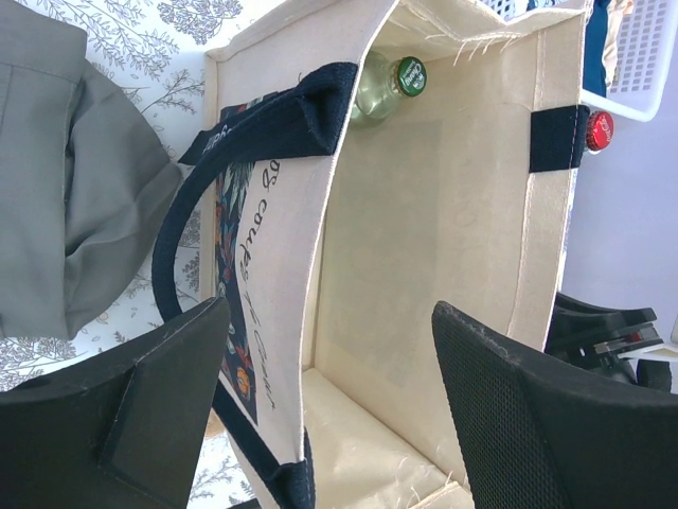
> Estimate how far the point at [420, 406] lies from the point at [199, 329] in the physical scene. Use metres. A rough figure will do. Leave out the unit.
0.27
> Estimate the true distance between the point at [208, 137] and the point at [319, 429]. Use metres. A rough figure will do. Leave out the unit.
0.27
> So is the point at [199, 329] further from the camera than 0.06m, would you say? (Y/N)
Y
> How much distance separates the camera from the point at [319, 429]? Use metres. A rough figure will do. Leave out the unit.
0.34
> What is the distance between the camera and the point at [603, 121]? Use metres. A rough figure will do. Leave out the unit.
0.29
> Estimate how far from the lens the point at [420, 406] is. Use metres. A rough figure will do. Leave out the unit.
0.34
